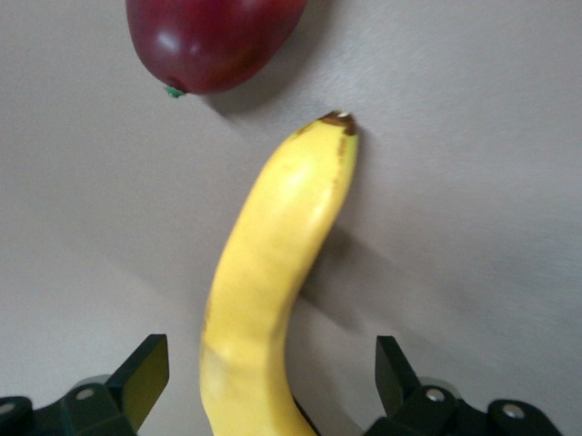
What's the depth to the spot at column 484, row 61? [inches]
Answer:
5.4
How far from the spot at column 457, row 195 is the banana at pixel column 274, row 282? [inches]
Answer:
3.4
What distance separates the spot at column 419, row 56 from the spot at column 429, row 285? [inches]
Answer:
3.9
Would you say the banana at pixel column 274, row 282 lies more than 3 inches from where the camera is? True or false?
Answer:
true
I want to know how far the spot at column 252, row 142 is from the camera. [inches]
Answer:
6.7
